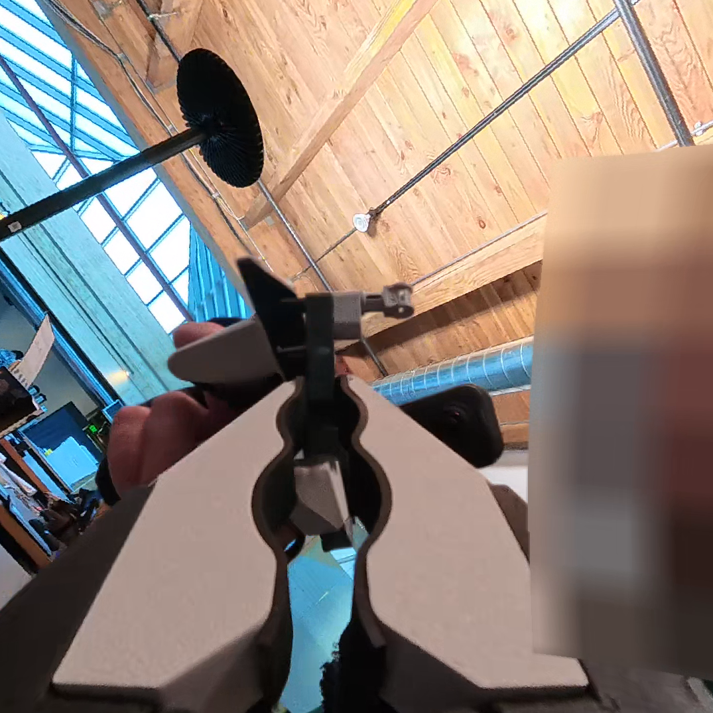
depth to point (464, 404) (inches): 11.1
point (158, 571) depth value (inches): 2.8
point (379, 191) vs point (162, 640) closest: point (162, 640)
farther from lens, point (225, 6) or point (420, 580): point (225, 6)
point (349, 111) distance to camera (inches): 143.1
